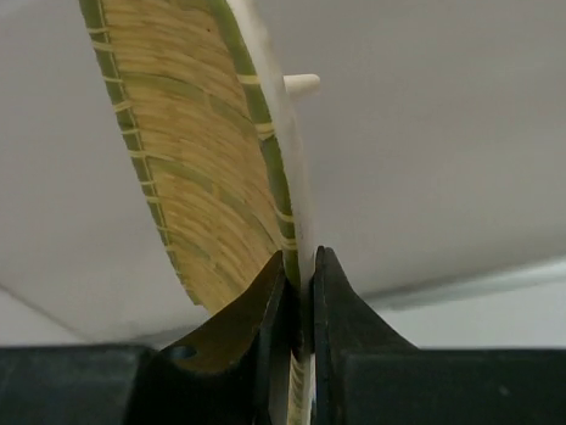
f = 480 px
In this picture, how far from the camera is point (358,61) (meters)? Its depth is about 0.479 m.
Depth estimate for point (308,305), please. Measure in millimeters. It's 97 mm away.
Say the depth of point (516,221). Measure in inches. Maybe 24.4 in.
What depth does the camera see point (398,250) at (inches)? About 27.2 in.
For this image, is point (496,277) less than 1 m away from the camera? Yep.
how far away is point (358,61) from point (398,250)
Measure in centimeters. approx 31.1 cm
